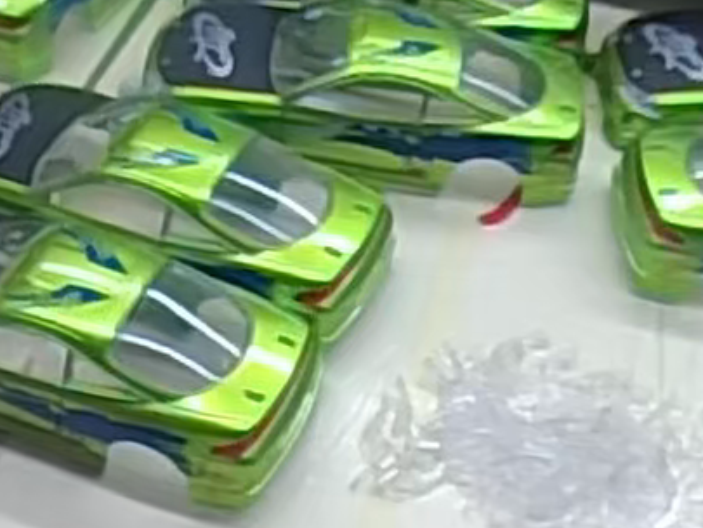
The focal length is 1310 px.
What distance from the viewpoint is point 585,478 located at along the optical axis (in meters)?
0.32

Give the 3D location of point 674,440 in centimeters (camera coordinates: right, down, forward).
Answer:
(7.9, 4.3, 33.0)

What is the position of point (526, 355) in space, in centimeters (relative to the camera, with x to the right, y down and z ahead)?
(4.5, 2.4, 34.8)

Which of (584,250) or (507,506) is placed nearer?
(507,506)

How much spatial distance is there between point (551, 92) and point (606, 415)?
0.10 m

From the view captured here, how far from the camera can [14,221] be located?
0.34 metres

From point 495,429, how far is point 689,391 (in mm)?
54

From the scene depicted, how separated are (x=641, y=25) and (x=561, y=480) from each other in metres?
0.17

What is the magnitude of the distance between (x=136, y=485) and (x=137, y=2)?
0.20m

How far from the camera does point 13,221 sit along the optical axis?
34.0 centimetres

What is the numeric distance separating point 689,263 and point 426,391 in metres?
0.08

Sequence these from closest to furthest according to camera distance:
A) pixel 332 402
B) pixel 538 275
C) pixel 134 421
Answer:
pixel 134 421 → pixel 332 402 → pixel 538 275

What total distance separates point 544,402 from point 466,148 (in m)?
0.08

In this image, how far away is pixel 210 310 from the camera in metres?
0.34

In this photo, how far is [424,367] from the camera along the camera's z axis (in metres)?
0.34

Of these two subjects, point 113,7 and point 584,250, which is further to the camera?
point 113,7

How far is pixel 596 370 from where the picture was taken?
1.137 ft

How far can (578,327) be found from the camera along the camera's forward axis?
0.36 metres

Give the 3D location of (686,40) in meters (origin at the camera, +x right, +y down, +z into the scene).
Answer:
(0.102, -0.068, 0.414)

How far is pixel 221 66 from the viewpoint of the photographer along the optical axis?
381mm

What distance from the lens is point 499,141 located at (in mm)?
380

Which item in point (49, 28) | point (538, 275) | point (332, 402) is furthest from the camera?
point (49, 28)
